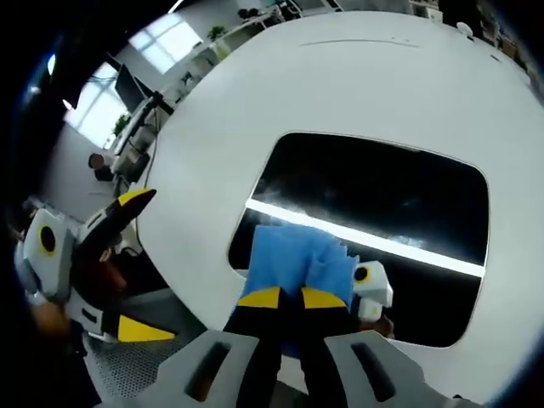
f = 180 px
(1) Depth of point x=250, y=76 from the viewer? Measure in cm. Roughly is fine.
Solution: 33 centimetres
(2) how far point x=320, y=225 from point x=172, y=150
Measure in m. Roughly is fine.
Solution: 0.38 metres
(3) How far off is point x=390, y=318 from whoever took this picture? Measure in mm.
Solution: 93 millimetres
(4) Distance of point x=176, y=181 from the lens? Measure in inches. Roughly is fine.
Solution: 11 inches
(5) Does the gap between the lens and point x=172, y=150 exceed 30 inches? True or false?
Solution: false
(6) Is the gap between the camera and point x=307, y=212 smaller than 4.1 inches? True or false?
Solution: false
